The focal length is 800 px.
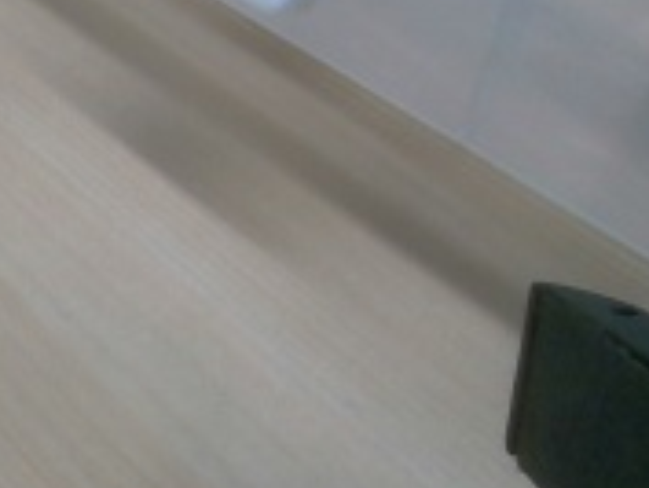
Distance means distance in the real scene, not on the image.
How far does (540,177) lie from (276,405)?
88 mm

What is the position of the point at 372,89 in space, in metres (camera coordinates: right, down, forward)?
(0.012, -0.041, 0.221)

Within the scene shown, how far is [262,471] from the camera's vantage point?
0.540 feet

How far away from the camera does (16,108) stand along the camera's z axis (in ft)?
0.688

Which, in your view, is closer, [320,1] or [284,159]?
[284,159]

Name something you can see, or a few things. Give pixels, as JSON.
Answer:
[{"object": "clear plastic box", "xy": [551, 34]}]

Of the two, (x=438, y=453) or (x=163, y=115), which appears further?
(x=163, y=115)

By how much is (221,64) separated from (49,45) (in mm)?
51

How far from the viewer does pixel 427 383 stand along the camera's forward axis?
17.9cm

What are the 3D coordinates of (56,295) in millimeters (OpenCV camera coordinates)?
(-63, 12, 181)

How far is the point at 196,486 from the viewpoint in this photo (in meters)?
0.161

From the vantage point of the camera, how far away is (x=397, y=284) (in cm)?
19.1

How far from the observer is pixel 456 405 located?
17.7 centimetres

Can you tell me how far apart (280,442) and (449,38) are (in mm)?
125

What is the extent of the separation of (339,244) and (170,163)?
0.048 m

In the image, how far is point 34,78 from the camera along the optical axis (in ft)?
0.707

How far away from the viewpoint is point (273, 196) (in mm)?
201
